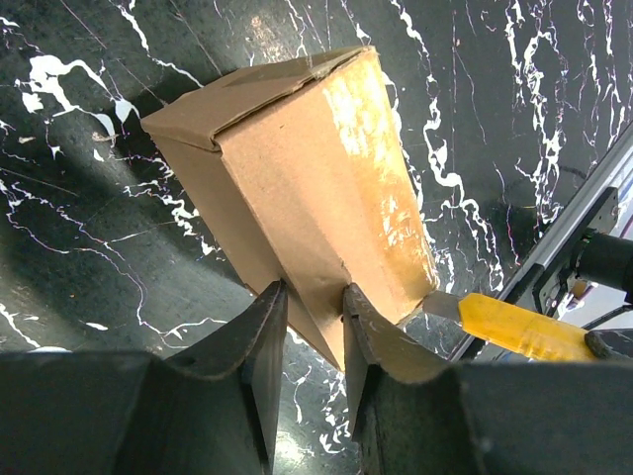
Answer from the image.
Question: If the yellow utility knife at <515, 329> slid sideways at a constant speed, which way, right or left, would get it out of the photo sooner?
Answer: Right.

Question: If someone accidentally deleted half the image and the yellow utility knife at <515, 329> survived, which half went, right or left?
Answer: Left.

